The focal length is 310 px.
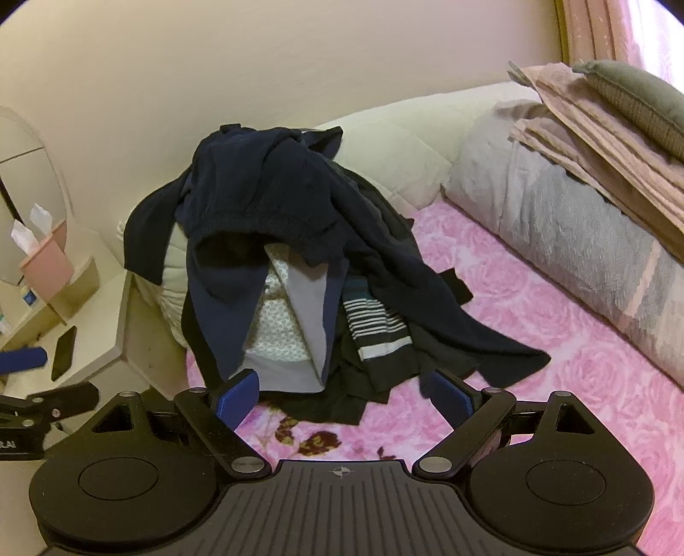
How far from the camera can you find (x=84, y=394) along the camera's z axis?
0.16 metres

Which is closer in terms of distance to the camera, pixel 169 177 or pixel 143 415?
pixel 143 415

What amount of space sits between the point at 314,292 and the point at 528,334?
43.2 cm

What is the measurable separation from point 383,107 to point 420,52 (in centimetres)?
31.6

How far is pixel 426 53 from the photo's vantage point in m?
0.86

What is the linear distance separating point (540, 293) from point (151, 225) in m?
0.89

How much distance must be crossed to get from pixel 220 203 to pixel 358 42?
74.9cm

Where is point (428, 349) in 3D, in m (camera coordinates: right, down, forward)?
(0.170, 0.104, 0.555)

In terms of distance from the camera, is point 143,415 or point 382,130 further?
point 382,130

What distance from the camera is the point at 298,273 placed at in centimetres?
49.7

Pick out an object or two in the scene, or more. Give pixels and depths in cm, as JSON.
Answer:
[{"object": "pink bedspread", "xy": [535, 342], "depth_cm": 53.8}]

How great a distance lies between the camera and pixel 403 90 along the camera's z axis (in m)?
0.90

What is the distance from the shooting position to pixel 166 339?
2.956 feet

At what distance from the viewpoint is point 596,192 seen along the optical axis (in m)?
0.54

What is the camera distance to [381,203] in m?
0.69

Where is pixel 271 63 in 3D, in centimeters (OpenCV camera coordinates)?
(-17.6, -62.9, 69.8)

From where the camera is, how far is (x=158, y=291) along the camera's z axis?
2.438ft

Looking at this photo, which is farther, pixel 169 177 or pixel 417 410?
pixel 169 177
